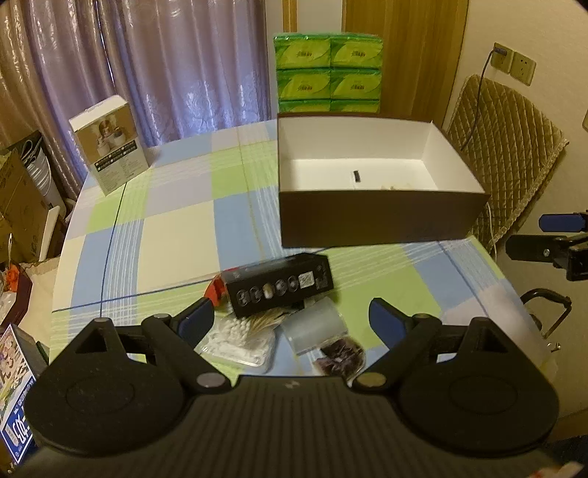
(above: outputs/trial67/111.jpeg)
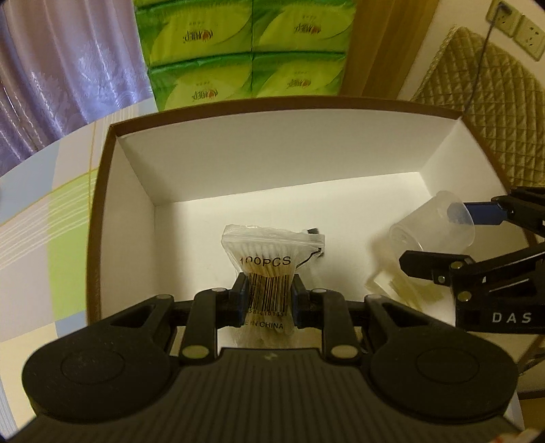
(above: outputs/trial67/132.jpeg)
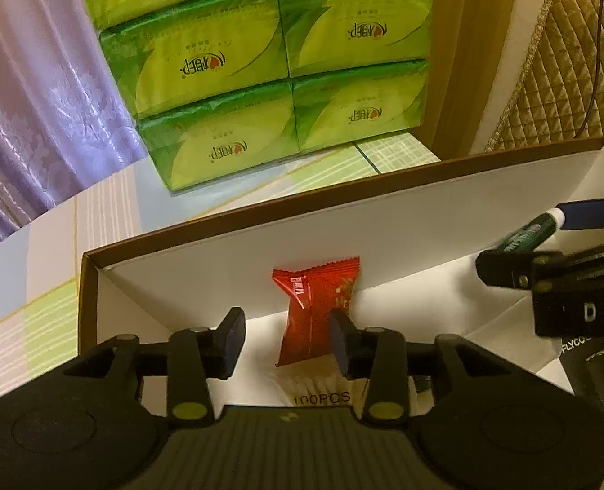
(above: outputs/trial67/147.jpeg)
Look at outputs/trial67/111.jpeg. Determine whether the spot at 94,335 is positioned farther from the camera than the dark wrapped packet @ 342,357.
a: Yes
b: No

b: No

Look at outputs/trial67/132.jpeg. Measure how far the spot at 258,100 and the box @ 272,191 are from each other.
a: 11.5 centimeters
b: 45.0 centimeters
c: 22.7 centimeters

a: 11.5 centimeters

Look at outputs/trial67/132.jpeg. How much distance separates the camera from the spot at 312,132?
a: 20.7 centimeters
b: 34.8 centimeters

a: 20.7 centimeters

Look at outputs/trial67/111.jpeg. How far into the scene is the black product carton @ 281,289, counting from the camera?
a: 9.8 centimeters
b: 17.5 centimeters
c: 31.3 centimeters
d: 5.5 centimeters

c: 31.3 centimeters

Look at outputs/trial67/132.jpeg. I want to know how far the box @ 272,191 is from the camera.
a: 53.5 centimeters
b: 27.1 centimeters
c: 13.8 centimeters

b: 27.1 centimeters

